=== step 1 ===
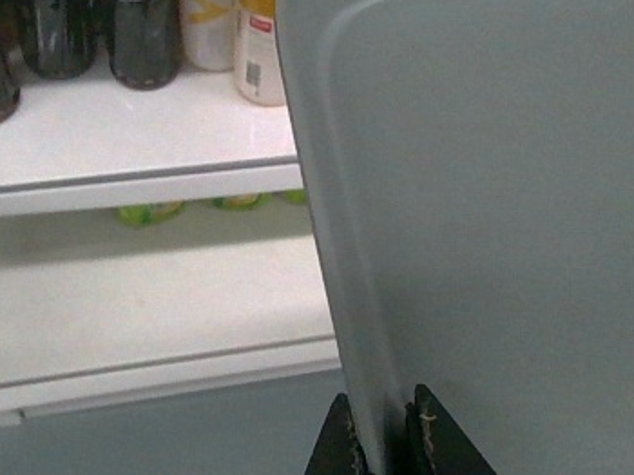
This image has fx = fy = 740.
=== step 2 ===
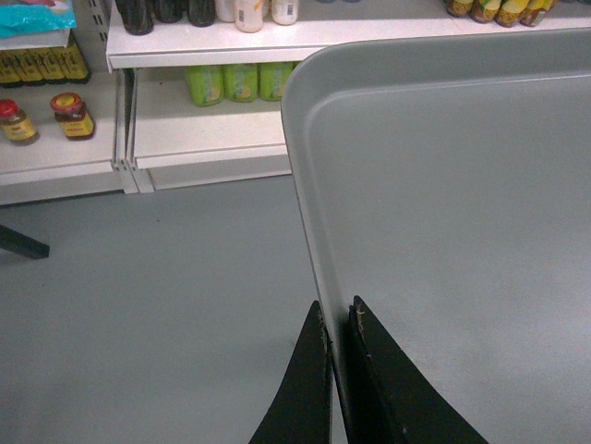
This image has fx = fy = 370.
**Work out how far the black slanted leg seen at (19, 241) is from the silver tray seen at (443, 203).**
1039 mm

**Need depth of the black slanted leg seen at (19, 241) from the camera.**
879 mm

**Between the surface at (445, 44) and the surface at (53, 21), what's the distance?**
847 mm

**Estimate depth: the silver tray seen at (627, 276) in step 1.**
117 mm

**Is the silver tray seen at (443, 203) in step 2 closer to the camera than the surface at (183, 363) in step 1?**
yes

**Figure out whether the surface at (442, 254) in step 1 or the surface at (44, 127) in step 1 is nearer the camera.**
the surface at (442, 254) in step 1

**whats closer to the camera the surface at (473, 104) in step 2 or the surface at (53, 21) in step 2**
the surface at (473, 104) in step 2

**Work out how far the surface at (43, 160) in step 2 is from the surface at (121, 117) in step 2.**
238 mm

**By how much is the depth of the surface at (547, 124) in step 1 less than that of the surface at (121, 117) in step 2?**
944 mm

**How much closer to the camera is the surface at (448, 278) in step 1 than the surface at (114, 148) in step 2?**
886 mm

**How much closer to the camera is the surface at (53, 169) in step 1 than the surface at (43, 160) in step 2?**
347 mm

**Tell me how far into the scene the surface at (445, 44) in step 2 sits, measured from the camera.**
142 mm

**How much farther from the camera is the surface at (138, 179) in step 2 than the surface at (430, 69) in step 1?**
943 mm

